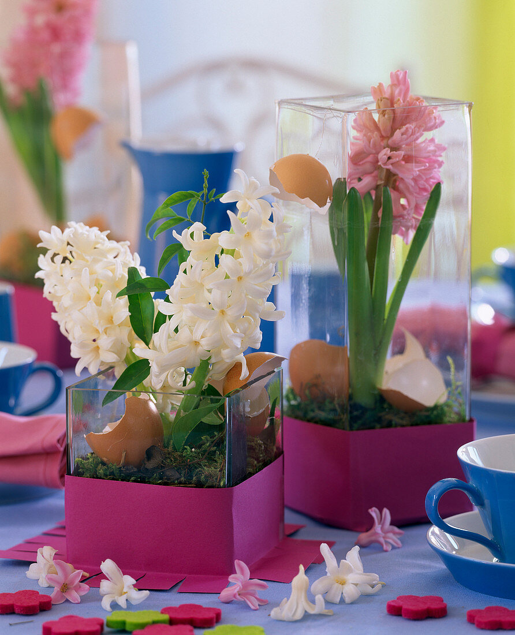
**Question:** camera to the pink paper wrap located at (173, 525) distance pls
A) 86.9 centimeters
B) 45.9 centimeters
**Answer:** A) 86.9 centimeters

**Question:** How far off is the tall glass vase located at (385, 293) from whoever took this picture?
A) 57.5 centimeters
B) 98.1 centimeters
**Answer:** B) 98.1 centimeters

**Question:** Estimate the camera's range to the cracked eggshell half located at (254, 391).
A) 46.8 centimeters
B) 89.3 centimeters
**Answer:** B) 89.3 centimeters

